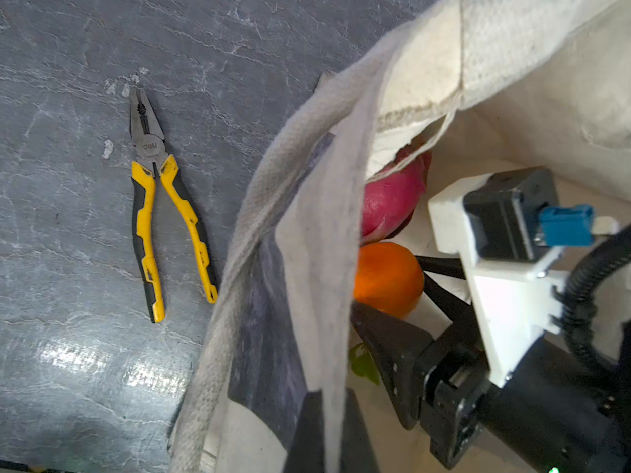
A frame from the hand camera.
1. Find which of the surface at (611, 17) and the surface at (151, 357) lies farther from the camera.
surface at (151, 357)
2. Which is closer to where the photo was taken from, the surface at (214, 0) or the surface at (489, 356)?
surface at (489, 356)
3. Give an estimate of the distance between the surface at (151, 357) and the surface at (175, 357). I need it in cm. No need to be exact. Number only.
2
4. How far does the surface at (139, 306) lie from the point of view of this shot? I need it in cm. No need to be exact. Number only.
29
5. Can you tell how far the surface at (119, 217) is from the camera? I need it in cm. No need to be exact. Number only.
28
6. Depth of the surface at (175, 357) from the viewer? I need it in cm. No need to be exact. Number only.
30
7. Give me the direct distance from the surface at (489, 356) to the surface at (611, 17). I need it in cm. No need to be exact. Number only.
14
